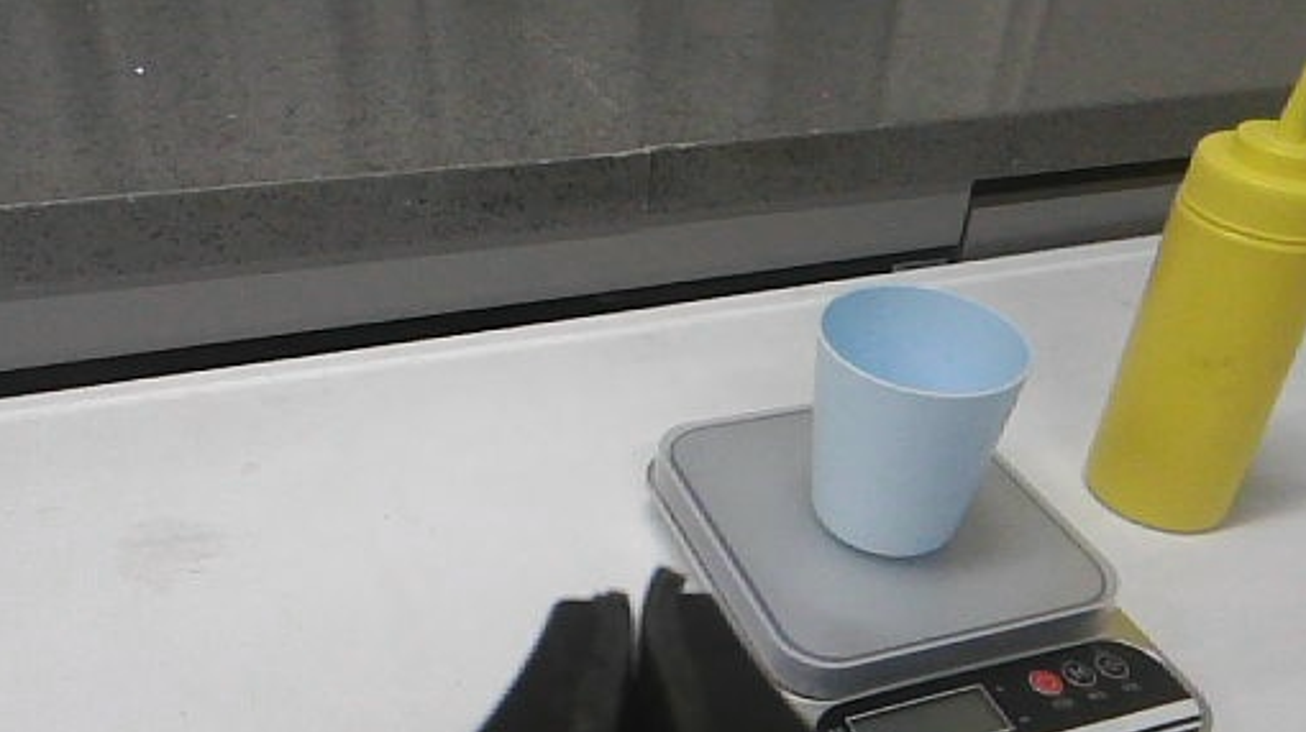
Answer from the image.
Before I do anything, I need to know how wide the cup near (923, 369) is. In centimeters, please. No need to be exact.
6 centimeters
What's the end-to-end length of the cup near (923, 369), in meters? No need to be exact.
0.10 meters
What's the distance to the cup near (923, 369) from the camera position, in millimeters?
482 millimeters
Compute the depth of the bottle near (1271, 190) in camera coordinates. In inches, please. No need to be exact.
18 inches
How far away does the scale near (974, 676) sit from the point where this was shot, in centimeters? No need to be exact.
45 centimeters
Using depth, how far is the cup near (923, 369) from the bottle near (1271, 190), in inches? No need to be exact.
5 inches
